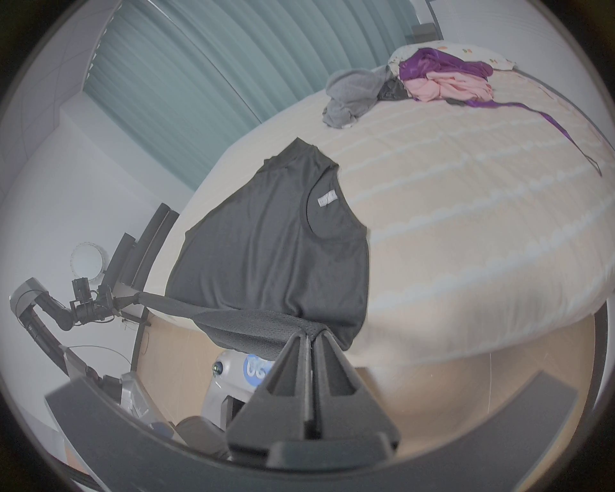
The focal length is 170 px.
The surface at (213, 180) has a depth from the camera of 847 mm.
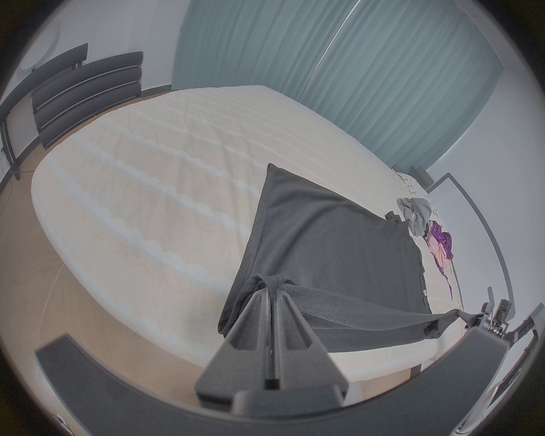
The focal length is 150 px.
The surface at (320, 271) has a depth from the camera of 207 mm.
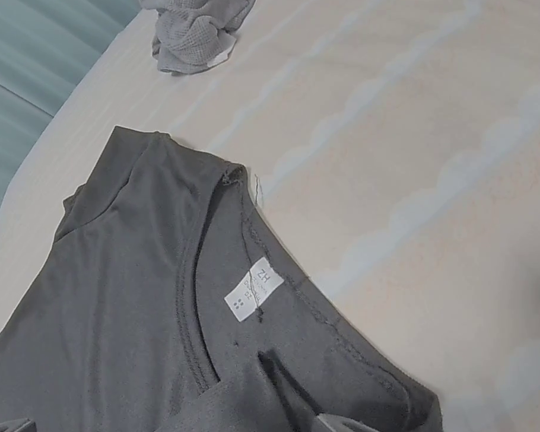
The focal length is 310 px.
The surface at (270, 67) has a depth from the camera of 258 mm.
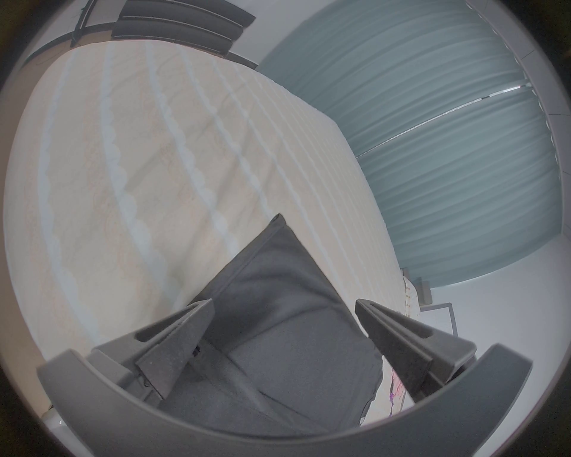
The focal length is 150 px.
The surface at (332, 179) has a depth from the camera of 459 mm.
